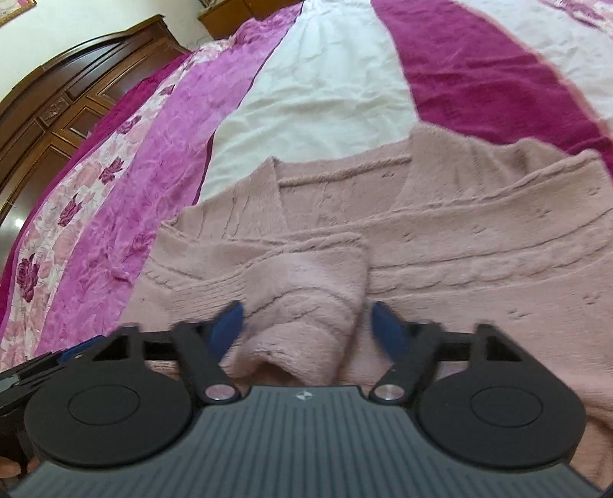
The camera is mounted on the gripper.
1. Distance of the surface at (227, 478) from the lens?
Looks like 1.3 in.
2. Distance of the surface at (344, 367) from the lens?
Looks like 5.6 in.
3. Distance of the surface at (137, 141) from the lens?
Looks like 27.4 in.
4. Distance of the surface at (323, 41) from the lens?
Looks like 19.3 in.
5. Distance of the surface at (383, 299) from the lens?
Looks like 6.4 in.
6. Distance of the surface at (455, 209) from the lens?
Looks like 7.0 in.
